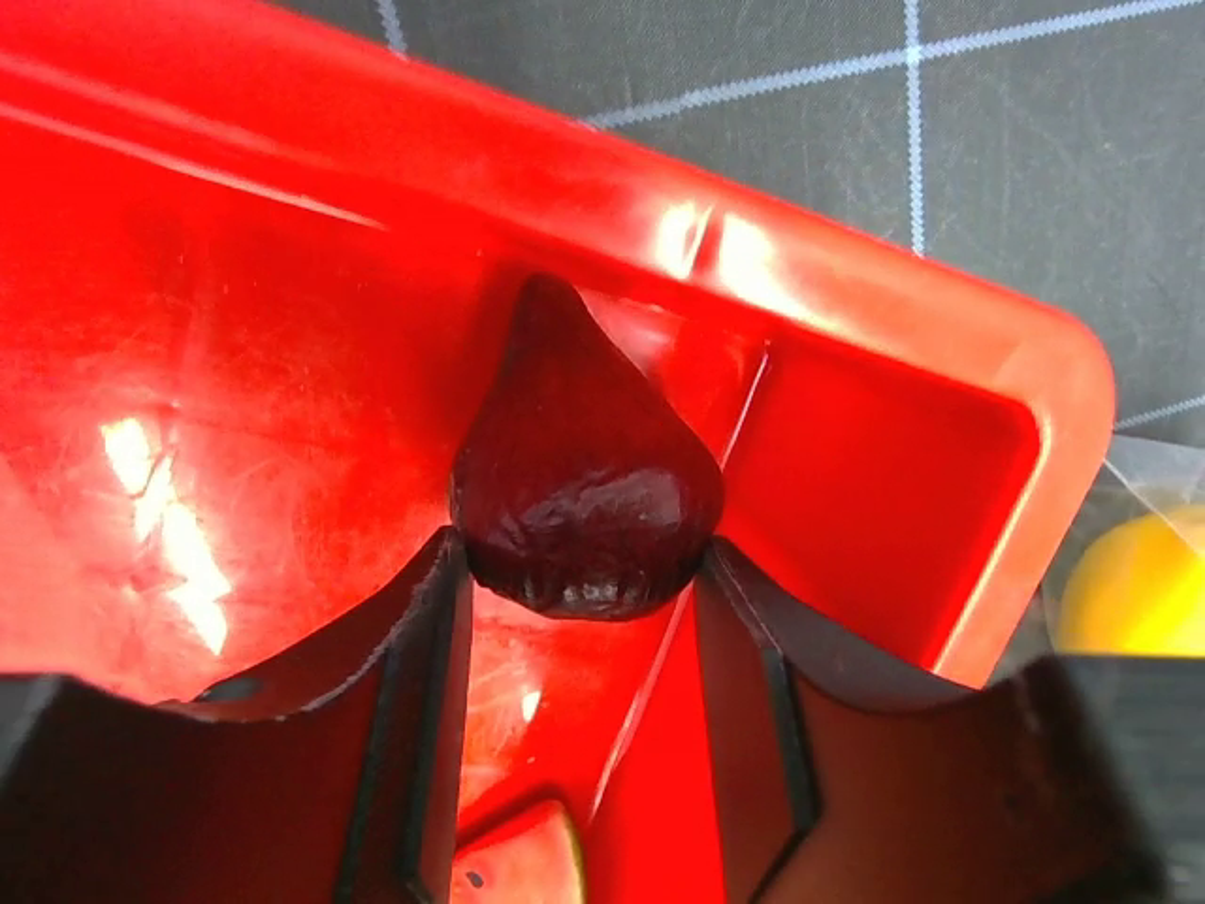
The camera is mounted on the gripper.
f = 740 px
Operator: how wide would u say the tiny dark fruit is
Tell me briefly.
Robot: That'd be about 0.047 m.
Operator: Which sits further from the lens, the watermelon wedge or the tiny dark fruit? Tell me briefly.
Robot: Farther: the watermelon wedge
Operator: For this image, determine the depth of the yellow lemon. Tell me briefly.
Robot: It's about 0.189 m away.
